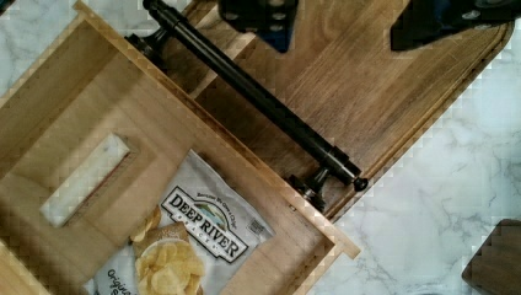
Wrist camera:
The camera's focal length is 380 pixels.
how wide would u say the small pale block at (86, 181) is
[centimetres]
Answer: Approx. 2.8 cm
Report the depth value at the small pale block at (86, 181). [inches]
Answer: Approx. 16.3 in
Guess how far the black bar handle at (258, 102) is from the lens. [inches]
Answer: Approx. 15.2 in
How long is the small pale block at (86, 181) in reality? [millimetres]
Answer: Approx. 114 mm
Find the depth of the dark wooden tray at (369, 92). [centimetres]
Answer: Approx. 45.1 cm
